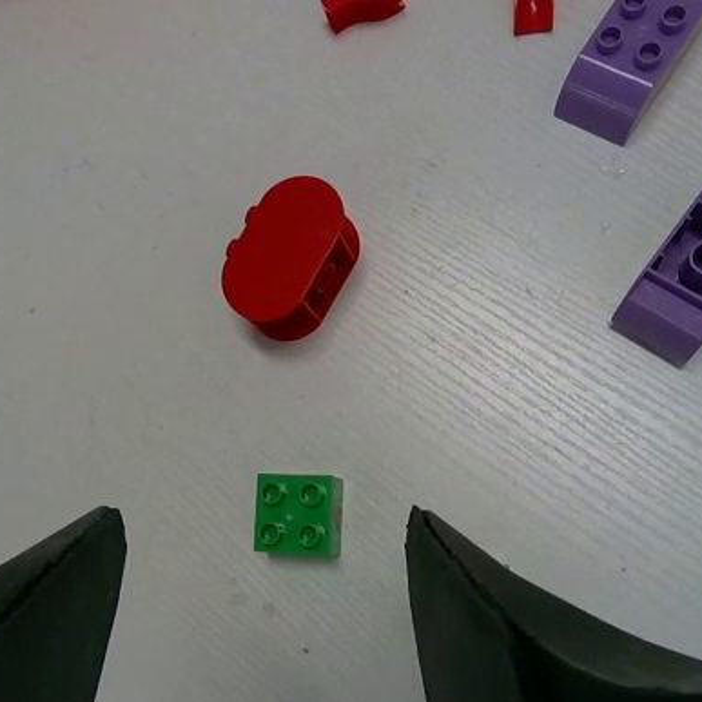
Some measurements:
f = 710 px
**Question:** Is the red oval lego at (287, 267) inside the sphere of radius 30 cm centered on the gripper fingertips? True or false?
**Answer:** true

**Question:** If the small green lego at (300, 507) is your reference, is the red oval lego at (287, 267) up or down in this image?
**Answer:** up

